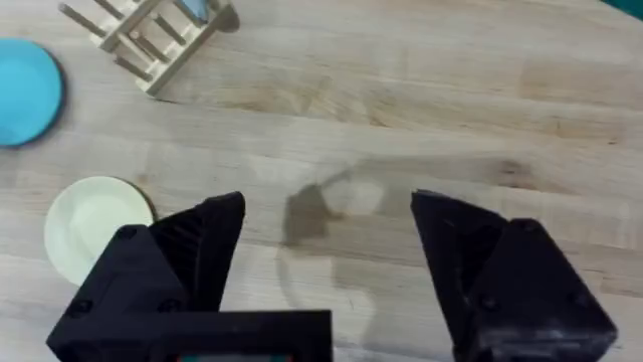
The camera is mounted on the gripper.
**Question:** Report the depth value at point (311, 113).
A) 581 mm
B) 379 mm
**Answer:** B

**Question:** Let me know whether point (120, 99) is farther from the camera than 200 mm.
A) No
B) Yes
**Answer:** B

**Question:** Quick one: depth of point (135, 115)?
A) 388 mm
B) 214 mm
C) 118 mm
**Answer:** A

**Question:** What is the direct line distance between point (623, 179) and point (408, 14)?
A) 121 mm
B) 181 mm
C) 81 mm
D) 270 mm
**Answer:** D

